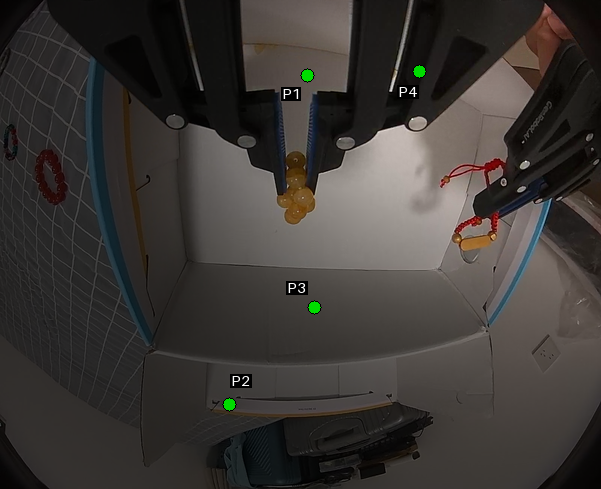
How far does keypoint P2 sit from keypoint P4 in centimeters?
43.5 cm
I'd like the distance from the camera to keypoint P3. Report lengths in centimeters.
20.4 cm
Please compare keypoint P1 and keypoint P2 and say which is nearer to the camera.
keypoint P1
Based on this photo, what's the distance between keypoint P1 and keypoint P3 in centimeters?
20.6 cm
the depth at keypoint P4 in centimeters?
4.2 cm
